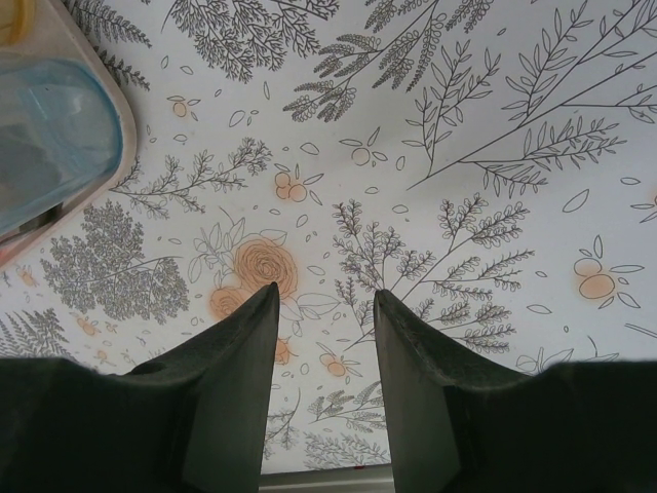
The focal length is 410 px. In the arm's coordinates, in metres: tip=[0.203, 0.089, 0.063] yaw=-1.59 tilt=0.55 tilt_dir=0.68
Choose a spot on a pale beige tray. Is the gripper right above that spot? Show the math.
Pale beige tray: pixel (55, 36)
Spot straight below the gripper: (367, 239)
Gap right in the picture ≈ -0.156 m
Gap up in the picture ≈ 0.088 m
Picture right, in the arm's axes = (cos(yaw), sin(yaw)) = (cos(-1.59), sin(-1.59)) = (-0.019, -1.000)
Picture up, in the arm's axes = (-sin(yaw), cos(yaw)) = (1.000, -0.019)
Move = gap right × picture right + gap up × picture up = -0.156 × (-0.019, -1.000) + 0.088 × (1.000, -0.019) = (0.091, 0.154) m
Target = tip + move = (0.203, 0.089) + (0.091, 0.154) = (0.294, 0.243) m
Distance to move = √(0.091² + 0.154²) = 0.179 m
Lined up (within 0.02 m)? 0.179 ≥ 0.02, so no
